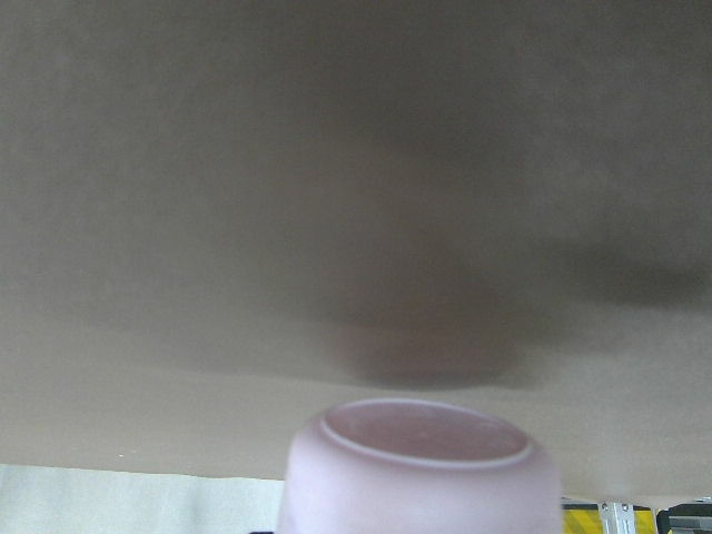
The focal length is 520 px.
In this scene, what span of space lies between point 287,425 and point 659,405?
5.00 inches

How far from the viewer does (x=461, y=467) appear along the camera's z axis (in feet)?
0.33

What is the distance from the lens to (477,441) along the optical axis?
0.415 feet

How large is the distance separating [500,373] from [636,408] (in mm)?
60

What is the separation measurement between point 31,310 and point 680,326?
0.11 metres

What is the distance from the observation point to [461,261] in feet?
0.22

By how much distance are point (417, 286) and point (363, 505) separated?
46mm

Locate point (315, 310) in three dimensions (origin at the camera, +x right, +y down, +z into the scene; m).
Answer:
(-0.007, 0.007, 0.084)

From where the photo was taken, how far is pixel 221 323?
9.1 cm

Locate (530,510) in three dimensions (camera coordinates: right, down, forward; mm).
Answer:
(34, 46, 100)

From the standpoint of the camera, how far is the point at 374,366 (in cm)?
11.4

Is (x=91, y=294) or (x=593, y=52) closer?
(x=593, y=52)

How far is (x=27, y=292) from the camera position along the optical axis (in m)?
0.08

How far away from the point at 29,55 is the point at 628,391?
0.437ft

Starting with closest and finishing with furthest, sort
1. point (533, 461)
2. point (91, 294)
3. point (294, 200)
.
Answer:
point (294, 200) → point (91, 294) → point (533, 461)

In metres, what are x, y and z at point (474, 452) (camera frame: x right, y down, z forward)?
(0.028, 0.043, 0.121)

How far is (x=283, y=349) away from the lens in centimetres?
10.5

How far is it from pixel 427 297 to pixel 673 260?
3.2cm

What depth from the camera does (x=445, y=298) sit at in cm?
7.7

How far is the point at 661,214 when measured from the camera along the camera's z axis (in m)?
0.05

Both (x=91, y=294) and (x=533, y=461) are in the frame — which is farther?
(x=533, y=461)

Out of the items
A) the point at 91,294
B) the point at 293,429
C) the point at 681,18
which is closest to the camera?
the point at 681,18

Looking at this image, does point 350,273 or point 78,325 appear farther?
point 78,325
